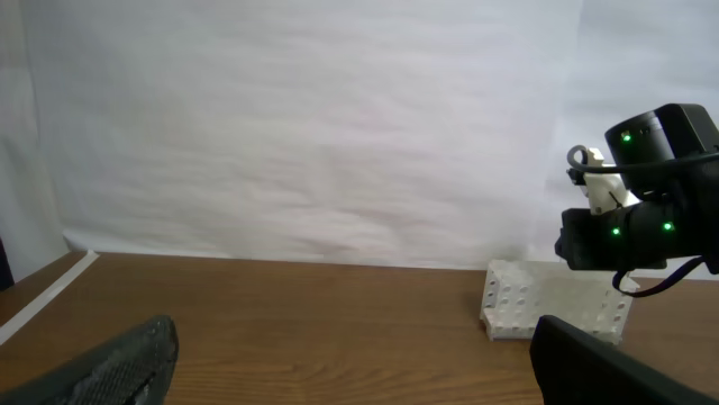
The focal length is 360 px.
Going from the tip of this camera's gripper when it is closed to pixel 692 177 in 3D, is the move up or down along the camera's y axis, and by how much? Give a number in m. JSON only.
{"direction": "up", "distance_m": 0.057}

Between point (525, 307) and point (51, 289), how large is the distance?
0.72 m

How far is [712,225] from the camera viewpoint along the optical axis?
28.1cm

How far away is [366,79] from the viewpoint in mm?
573

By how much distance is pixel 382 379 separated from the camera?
1.388ft

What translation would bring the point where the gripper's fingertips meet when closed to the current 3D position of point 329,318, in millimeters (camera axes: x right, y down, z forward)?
(-34, 131, 430)

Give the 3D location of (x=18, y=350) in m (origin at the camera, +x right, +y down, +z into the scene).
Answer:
(-0.416, 0.182, 0.450)

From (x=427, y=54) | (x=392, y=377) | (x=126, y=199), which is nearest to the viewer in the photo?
(x=392, y=377)

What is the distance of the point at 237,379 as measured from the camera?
1.361ft

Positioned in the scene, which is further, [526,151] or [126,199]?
[126,199]

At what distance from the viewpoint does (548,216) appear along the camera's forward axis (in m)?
0.64

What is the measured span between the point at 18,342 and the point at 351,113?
55.0 centimetres

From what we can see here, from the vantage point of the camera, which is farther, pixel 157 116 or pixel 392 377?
pixel 157 116

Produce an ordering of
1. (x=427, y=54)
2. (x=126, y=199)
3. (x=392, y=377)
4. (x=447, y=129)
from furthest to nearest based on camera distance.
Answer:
(x=126, y=199), (x=447, y=129), (x=427, y=54), (x=392, y=377)

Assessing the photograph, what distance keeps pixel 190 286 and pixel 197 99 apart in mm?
307

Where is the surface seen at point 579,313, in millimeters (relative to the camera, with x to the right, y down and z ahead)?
(301, 145, 481)

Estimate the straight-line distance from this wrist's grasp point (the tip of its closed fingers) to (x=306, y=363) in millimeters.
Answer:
385

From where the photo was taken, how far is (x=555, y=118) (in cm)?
58.2

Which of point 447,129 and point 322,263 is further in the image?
point 322,263

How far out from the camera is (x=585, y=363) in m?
0.07

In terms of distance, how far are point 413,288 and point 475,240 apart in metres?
0.15

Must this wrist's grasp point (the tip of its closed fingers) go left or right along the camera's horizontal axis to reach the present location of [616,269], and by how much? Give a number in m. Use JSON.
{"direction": "right", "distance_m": 0.267}

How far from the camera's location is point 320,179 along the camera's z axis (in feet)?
2.07

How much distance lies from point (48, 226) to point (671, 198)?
2.961ft

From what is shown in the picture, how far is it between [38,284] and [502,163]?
79.0cm

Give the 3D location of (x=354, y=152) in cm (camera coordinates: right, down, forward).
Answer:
(0.3, -8.7, 61.3)

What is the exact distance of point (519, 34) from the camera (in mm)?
544
